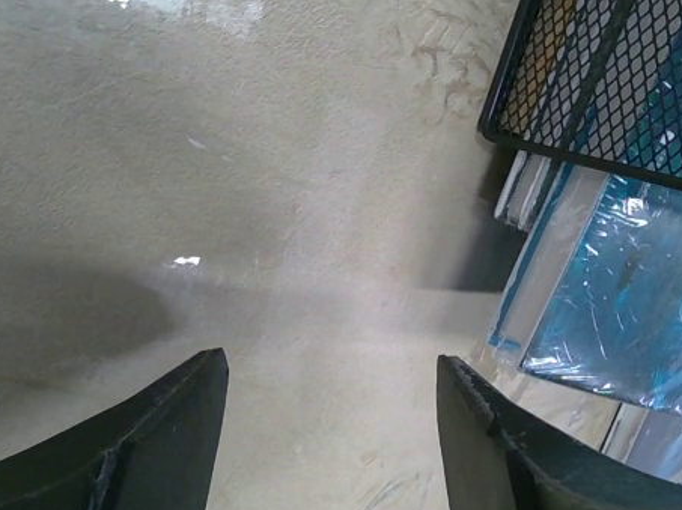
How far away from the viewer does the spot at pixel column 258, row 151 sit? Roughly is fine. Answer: Its depth is about 0.16 meters.
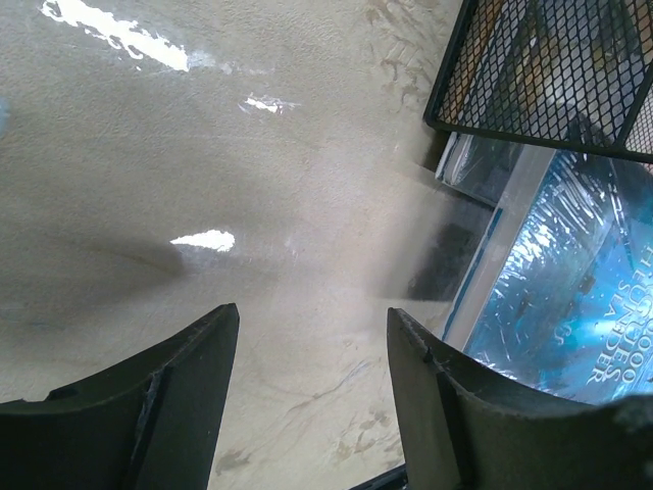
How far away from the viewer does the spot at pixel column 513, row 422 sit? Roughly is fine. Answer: Its depth is about 0.05 meters.
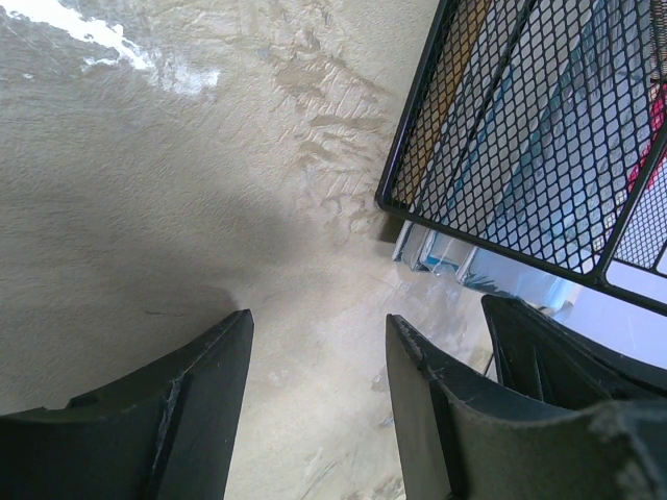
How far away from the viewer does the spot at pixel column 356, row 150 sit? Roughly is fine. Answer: Its depth is about 0.17 meters.
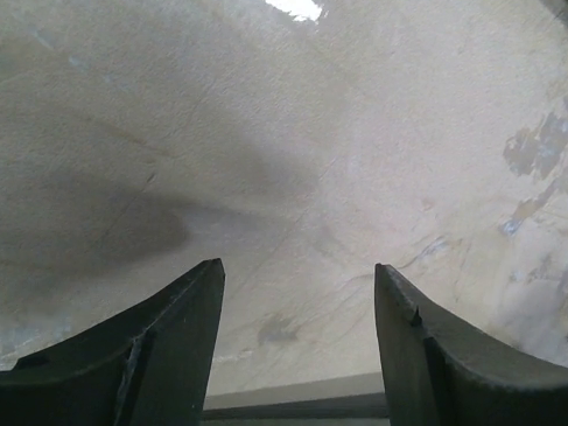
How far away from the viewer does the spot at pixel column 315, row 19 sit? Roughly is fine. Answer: Its depth is about 0.15 meters.
